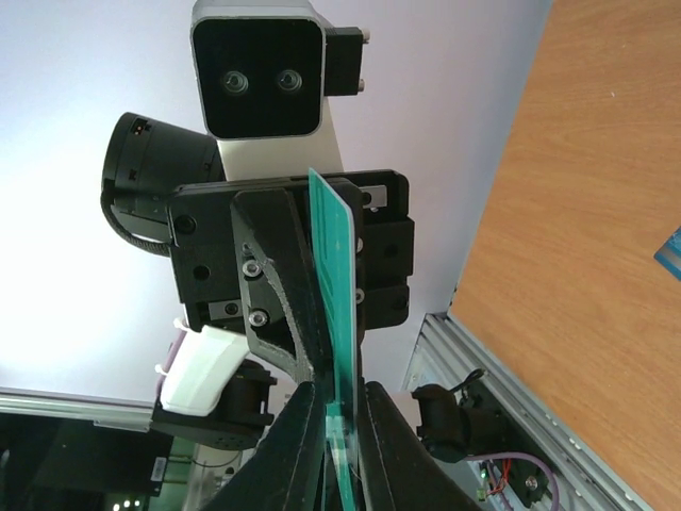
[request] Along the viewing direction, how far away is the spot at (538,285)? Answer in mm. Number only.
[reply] 584
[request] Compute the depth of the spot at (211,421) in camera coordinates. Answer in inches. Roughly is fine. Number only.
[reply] 18
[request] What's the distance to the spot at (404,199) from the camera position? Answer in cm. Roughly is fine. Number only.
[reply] 19
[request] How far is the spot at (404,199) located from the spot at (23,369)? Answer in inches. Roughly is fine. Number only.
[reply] 34
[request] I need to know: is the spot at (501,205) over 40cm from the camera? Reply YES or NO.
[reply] YES
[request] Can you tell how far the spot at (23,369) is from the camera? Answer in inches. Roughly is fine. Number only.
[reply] 30
